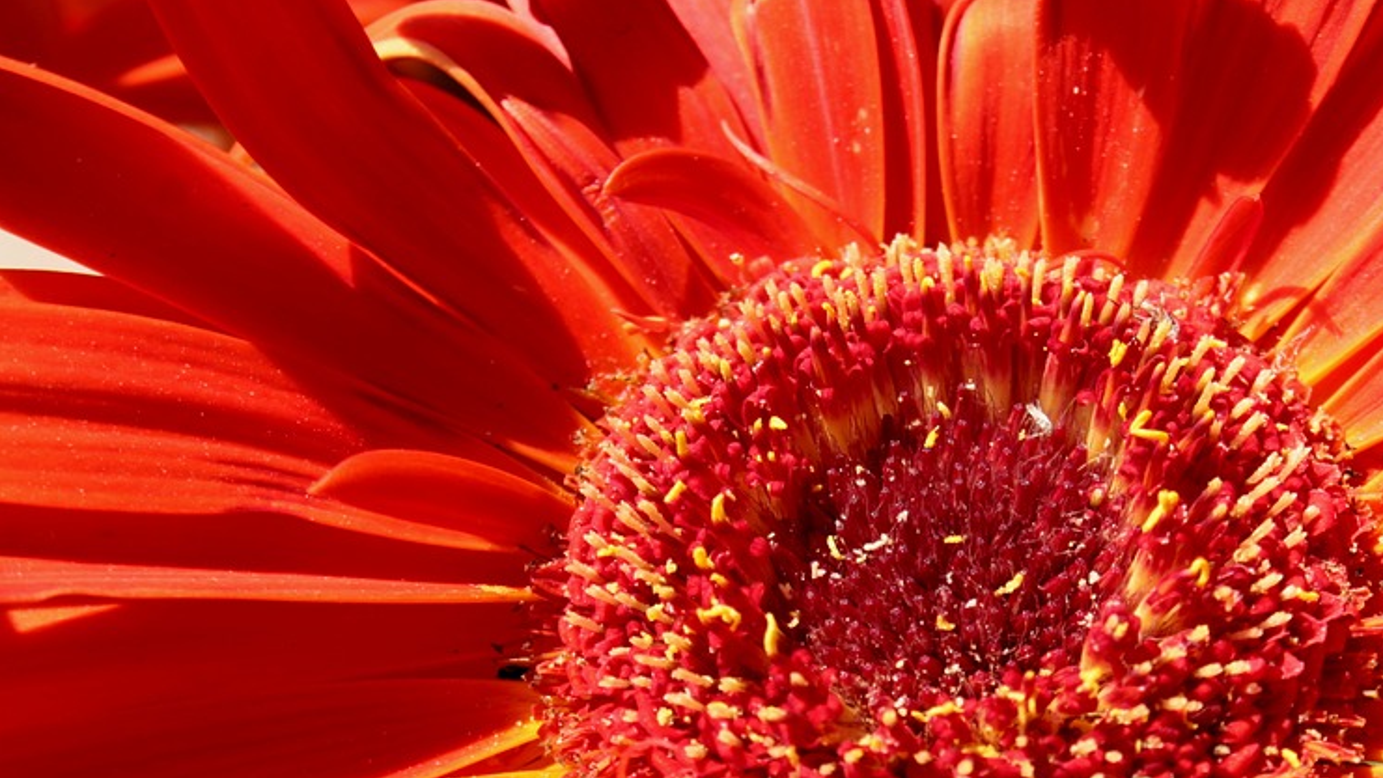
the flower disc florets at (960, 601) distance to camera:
11.3 centimetres.
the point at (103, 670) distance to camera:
9.8 centimetres.
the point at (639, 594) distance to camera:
11.1 centimetres.
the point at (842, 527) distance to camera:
11.7 centimetres.
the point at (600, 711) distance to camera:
10.8 centimetres.
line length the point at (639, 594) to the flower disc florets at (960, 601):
1.2 centimetres.
